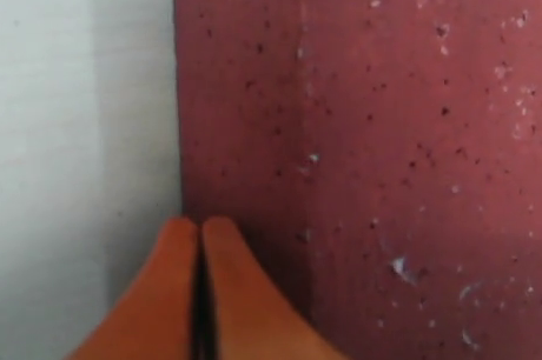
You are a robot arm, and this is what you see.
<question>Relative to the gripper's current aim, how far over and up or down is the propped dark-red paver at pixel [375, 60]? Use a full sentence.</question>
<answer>You point straight at the propped dark-red paver at pixel [375, 60] after moving 1.2 in right and 1.7 in up.</answer>
